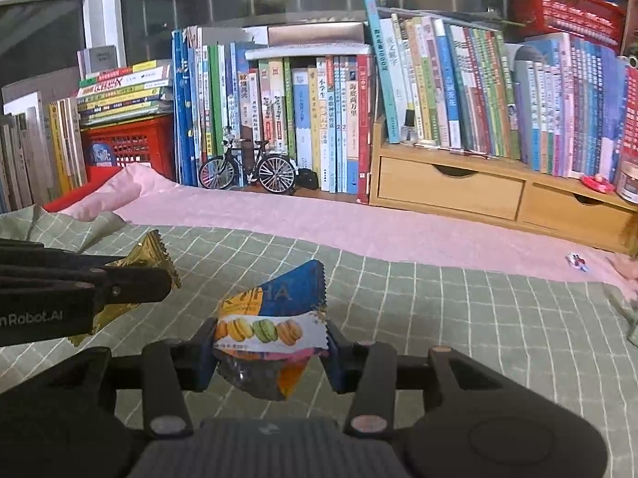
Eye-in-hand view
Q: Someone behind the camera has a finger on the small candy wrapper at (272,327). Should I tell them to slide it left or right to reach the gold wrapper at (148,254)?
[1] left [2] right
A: 1
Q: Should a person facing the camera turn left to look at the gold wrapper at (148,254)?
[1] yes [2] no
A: 2
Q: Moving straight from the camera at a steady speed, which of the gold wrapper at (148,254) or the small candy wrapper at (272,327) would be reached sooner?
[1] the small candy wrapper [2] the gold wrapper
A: 1
